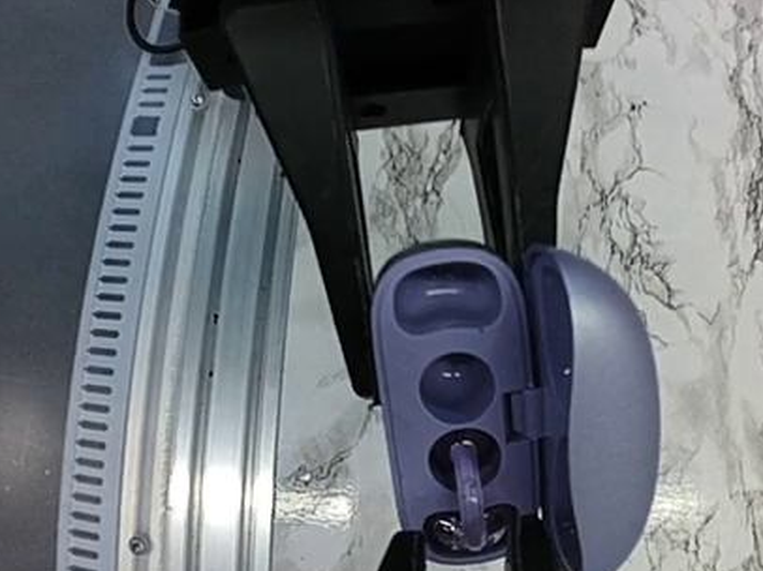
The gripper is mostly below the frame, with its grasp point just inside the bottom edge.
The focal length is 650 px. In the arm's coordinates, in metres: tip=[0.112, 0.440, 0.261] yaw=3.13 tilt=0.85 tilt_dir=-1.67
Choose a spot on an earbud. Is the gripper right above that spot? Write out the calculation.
Earbud: pixel (467, 481)
Going straight down, the gripper lands at: (431, 547)
Error right in the picture ≈ 0.006 m
Error up in the picture ≈ 0.013 m
Picture right, in the arm's axes = (cos(yaw), sin(yaw)) = (cos(3.13), sin(3.13)) = (-1.000, 0.012)
Picture up, in the arm's axes = (-sin(yaw), cos(yaw)) = (-0.012, -1.000)
Move = error right × picture right + error up × picture up = 0.006 × (-1.000, 0.012) + 0.013 × (-0.012, -1.000) = (-0.006, -0.013) m
Target = tip + move = (0.112, 0.440) + (-0.006, -0.013) = (0.106, 0.427) m
Length of the move = √((-0.006)² + (-0.013)²) = 0.014 m
Lined up (within 0.02 m)? 0.014 < 0.02, so yes
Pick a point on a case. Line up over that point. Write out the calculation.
Case: pixel (451, 329)
Going straight down, the gripper lands at: (431, 547)
Error right in the picture ≈ 0.003 m
Error up in the picture ≈ 0.039 m
Picture right, in the arm's axes = (cos(yaw), sin(yaw)) = (cos(3.13), sin(3.13)) = (-1.000, 0.012)
Picture up, in the arm's axes = (-sin(yaw), cos(yaw)) = (-0.012, -1.000)
Move = error right × picture right + error up × picture up = 0.003 × (-1.000, 0.012) + 0.039 × (-0.012, -1.000) = (-0.003, -0.039) m
Target = tip + move = (0.112, 0.440) + (-0.003, -0.039) = (0.109, 0.401) m
Length of the move = √((-0.003)² + (-0.039)²) = 0.039 m
Already lined up (within 0.02 m)? 0.039 ≥ 0.02, so no
